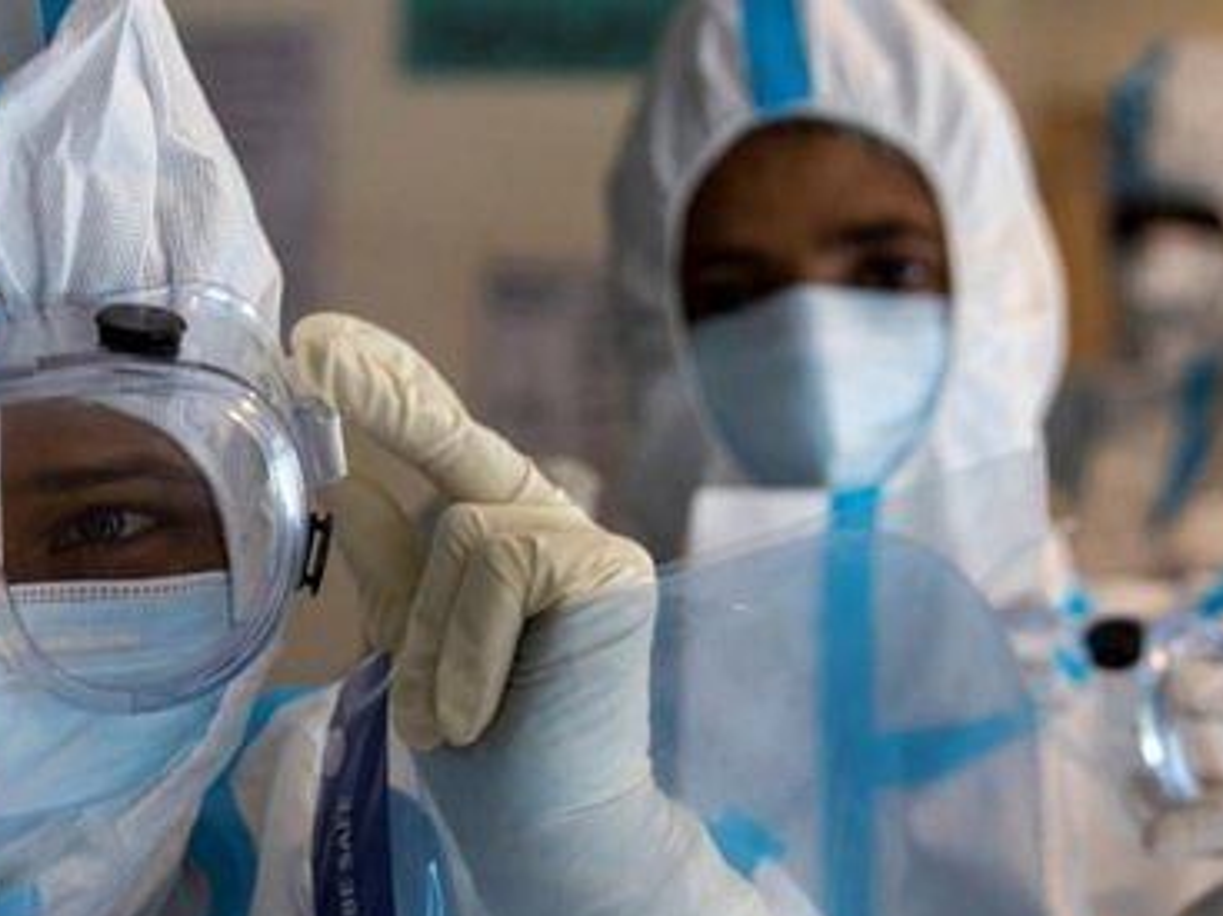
> Which object lies further away from the lens, the white latex glove at <468, 537> or point <904, 111>?
A: point <904, 111>
B: the white latex glove at <468, 537>
A
> Quick one: depth of point <774, 221>?
A: 1.2 m
B: 1.9 m
A
> Calculate the distance from the white latex glove at <468, 537> to point <648, 311>.
A: 0.4 m
B: 0.9 m
C: 1.7 m
A
